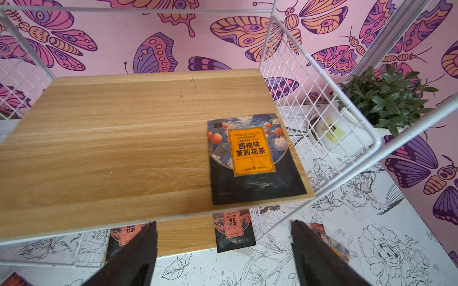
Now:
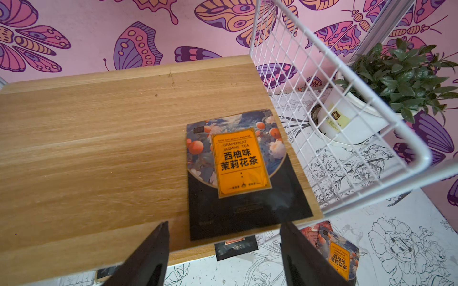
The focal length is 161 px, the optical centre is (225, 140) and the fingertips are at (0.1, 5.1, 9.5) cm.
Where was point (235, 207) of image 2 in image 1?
[247, 184]
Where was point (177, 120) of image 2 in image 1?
[199, 117]
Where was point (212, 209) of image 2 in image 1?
[229, 184]
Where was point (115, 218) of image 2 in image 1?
[153, 186]
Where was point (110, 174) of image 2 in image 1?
[147, 154]
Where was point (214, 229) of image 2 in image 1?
[231, 198]
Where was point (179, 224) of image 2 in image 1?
[203, 193]
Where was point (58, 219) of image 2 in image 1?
[107, 184]
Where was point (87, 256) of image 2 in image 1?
[133, 211]
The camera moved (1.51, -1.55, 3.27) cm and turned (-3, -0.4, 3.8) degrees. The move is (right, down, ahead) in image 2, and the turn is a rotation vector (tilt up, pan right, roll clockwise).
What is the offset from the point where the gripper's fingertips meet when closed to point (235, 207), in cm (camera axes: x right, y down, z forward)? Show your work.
Match in image 1: (247, 184)
Lens distortion: small
Corrected for the turn = (247, 184) rotated by (3, 0.4, -3.8) degrees = (250, 174)
Shift in y = 174 - 207 = -33 px
Pixels from centre = 174 - 140 = 34 px
Depth = (focal length * move down - pixels from centre * move ahead) / shift = (161 * (-1.55) - 34 * 3.27) / (-33) = (-249.55 - 111.18) / (-33) = -360.73 / (-33) = 10.9 cm
Right of the camera ~ 0.7 cm
Down from the camera ~ 4.2 cm
From the fingertips = (right, down, depth) - fingertips = (0.7, 4.2, 10.9) - (0.1, 5.1, 9.5) = (0.6, -0.9, 1.4) cm
Is that point where the fingertips would close? no
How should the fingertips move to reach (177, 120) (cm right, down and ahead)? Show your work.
Match in image 1: (199, 117)
Lens distortion: small
Corrected for the turn = (199, 117) rotated by (3, 0.4, -3.8) degrees = (198, 110)
Shift in x = 198 - 177 = 21 px
Pixels from centre = 198 - 225 = -27 px
Depth = (focal length * move right - pixels from centre * move ahead) / shift = (161 * 1.51 - (-27) * 3.27) / 21 = (243.11 - (-88.29)) / 21 = 331.4 / 21 = 15.8 cm
Right of the camera ~ -4.7 cm
Down from the camera ~ -1.8 cm
From the fingertips = (right, down, depth) - fingertips = (-4.7, -1.8, 15.8) - (0.1, 5.1, 9.5) = (-4.8, -6.9, 6.3) cm
Is that point where the fingertips would close? no
